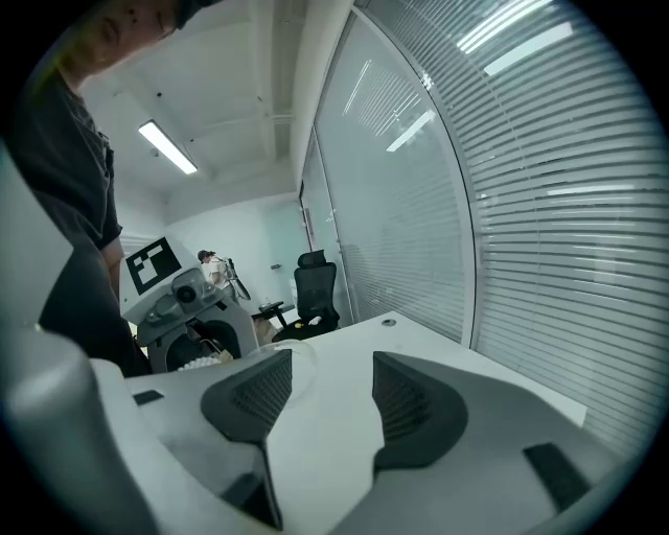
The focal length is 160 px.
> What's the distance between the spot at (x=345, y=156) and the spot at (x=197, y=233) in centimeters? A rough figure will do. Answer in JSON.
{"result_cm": 352}
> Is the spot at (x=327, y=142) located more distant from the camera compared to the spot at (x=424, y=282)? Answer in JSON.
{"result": true}
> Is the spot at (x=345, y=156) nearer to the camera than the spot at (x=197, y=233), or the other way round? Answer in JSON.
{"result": "spot at (x=345, y=156)"}
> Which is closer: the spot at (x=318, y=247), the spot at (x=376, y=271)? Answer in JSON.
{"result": "spot at (x=376, y=271)"}
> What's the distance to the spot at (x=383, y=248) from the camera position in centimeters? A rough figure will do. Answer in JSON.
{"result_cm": 76}
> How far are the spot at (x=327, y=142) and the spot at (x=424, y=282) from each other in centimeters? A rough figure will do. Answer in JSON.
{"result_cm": 122}
